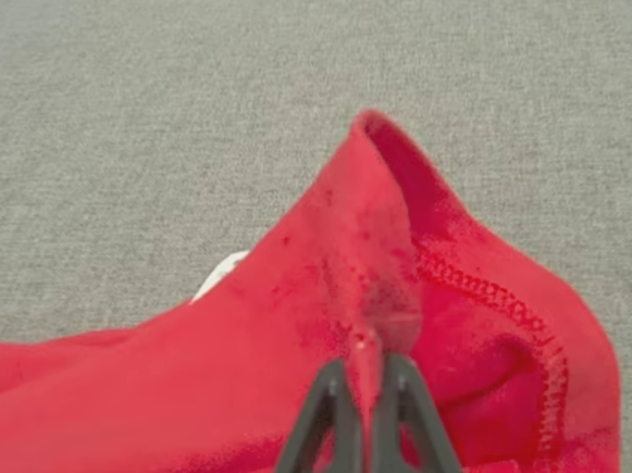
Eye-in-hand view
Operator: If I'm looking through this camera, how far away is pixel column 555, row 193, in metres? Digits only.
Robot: 0.201
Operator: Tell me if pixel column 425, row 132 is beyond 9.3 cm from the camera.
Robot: yes
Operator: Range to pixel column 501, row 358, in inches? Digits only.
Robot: 5.1
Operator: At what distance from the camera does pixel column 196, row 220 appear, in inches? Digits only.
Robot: 8.5
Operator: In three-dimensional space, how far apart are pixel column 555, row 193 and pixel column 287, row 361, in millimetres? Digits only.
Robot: 106
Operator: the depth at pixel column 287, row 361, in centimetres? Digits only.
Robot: 13.0
